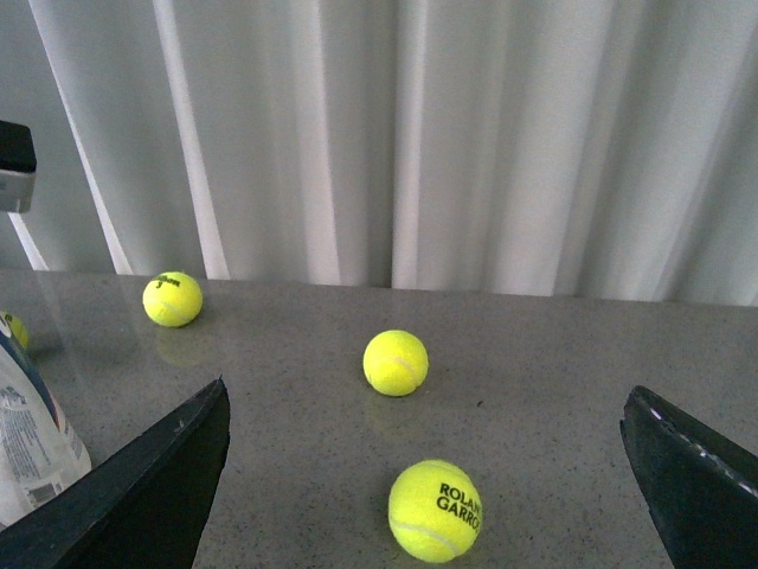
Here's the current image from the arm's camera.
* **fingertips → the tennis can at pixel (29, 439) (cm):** 31
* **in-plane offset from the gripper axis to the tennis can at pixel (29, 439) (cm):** 23 left, then 16 down
